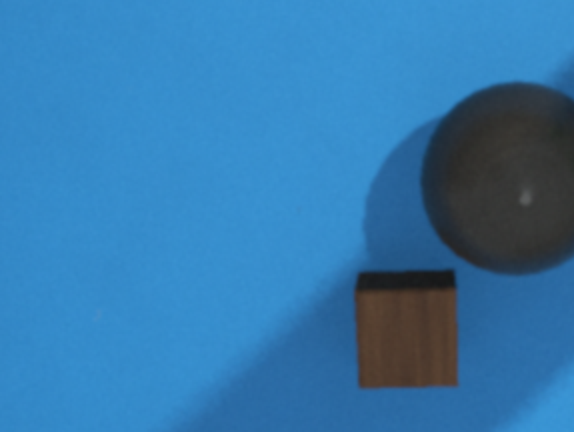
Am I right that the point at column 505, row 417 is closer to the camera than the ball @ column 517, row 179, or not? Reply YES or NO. NO
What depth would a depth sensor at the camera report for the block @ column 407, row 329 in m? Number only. 0.31
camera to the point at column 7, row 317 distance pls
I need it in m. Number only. 0.35
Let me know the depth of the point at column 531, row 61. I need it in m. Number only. 0.31
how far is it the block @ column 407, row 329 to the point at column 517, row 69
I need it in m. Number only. 0.09
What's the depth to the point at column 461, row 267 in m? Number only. 0.33
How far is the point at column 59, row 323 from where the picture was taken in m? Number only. 0.35
